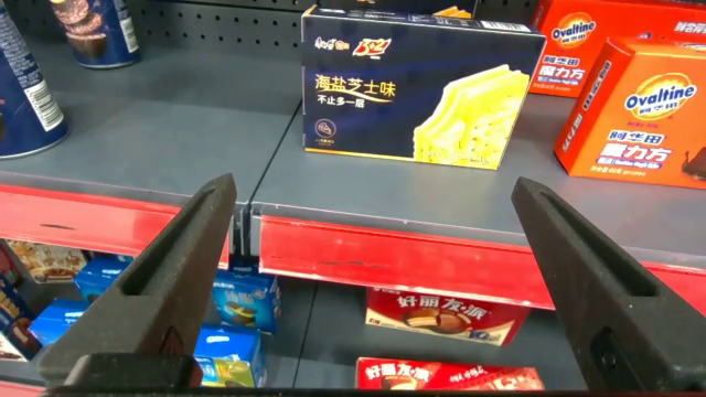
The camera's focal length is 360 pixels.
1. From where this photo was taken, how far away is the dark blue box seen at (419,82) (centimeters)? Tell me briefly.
In camera coordinates, the dark blue box seen at (419,82) has a depth of 28.2 cm.
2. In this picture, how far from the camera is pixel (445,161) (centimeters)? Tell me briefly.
Seen from the camera, pixel (445,161) lies at a depth of 32.0 cm.
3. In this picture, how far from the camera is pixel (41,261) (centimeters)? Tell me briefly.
From the viewpoint of this photo, pixel (41,261) is 66.3 cm away.
